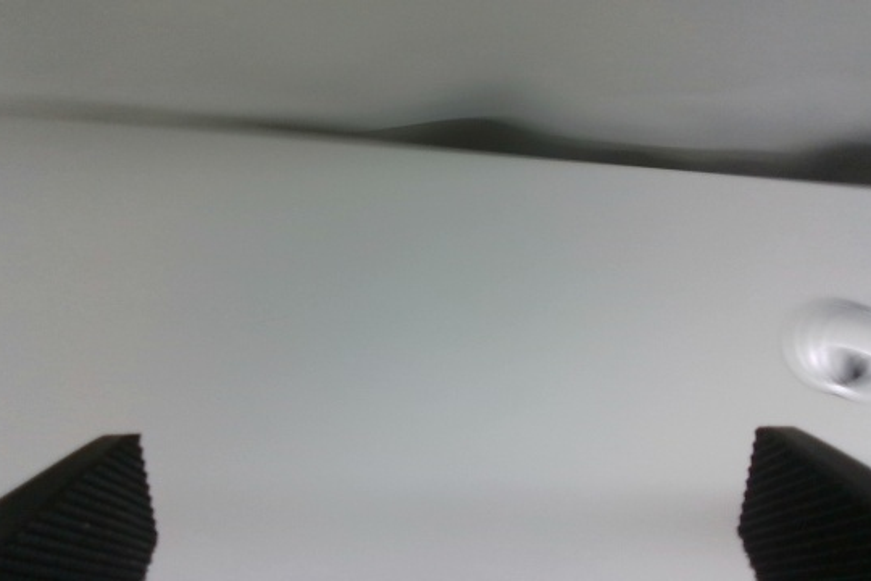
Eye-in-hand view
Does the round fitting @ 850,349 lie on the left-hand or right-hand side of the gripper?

My answer: right.

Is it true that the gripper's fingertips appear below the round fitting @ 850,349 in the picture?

Yes.

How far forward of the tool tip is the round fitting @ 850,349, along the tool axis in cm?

26.8 centimeters or so.

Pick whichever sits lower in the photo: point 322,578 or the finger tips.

In the photo, point 322,578 appears lower than the finger tips.

